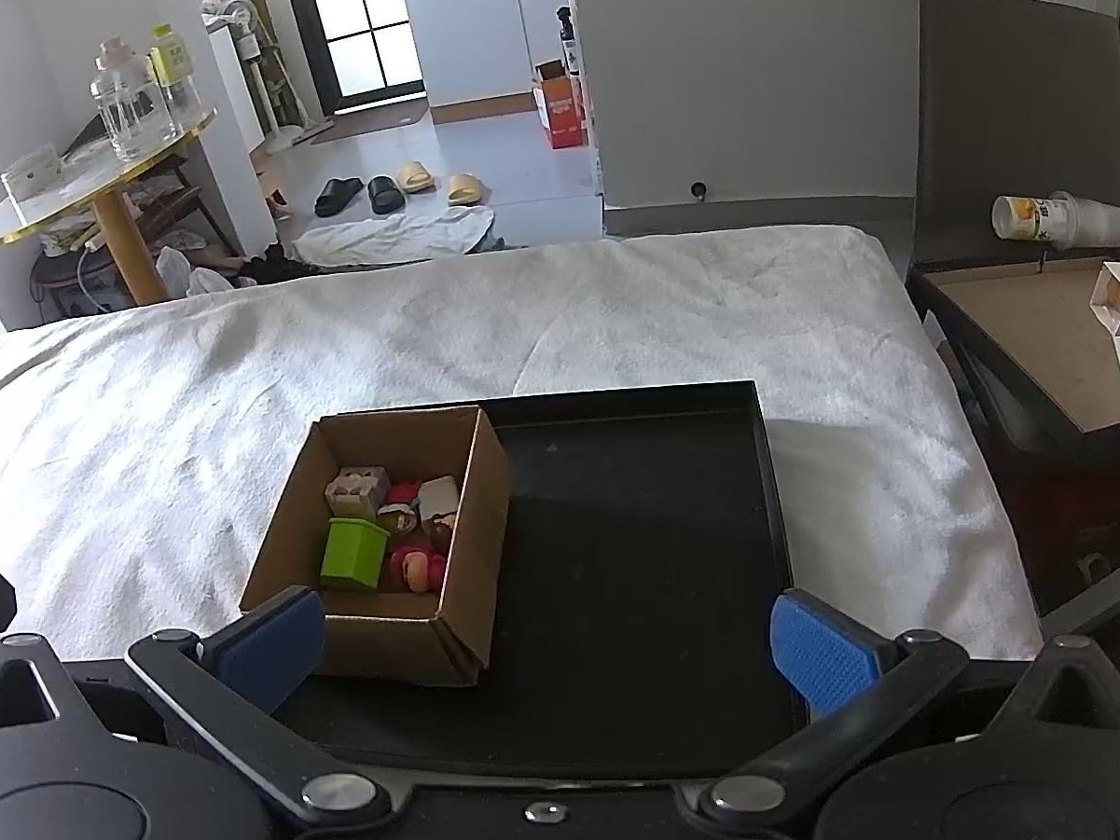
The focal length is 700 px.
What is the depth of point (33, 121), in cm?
153.1
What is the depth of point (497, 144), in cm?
258.9
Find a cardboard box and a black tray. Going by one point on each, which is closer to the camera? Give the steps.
Cardboard box: at (409, 637), depth ≈ 41.9 cm
Black tray: at (642, 566), depth ≈ 53.1 cm
Depths: 41.9 < 53.1
Answer: cardboard box
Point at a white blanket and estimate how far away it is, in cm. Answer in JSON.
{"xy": [108, 461], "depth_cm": 77.2}
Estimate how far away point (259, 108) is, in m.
3.088
